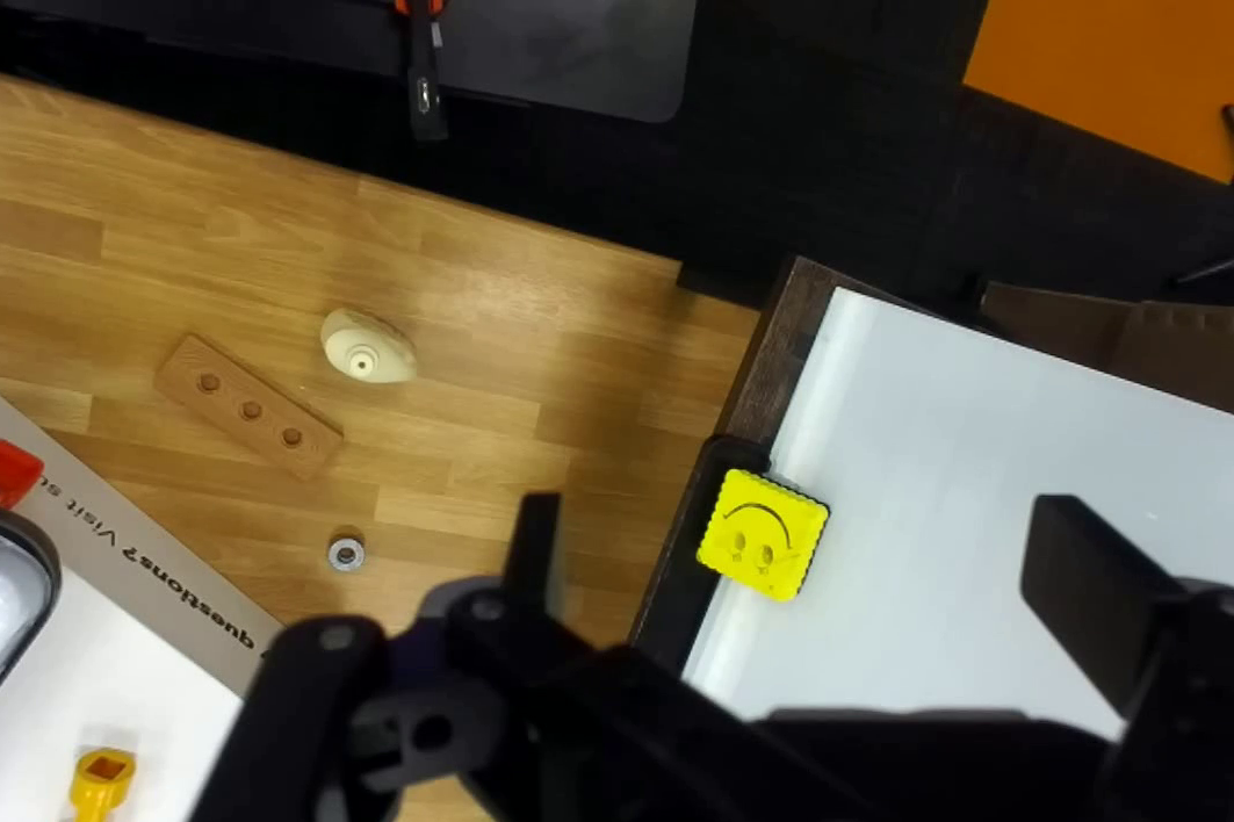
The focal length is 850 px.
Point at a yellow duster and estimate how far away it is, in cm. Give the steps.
Location: (762, 534)
Edges: (711, 513), (811, 557)
Apparent size = sqrt((811 - 711)^2 + (557 - 513)^2) = 109 px
Physical size: about 5.3 cm
Distance = focal length * physical size / apparent size = 850 * 5.3 / 109 = 41.3 cm
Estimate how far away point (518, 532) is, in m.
0.137
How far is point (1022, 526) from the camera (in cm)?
36.9
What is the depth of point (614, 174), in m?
1.299
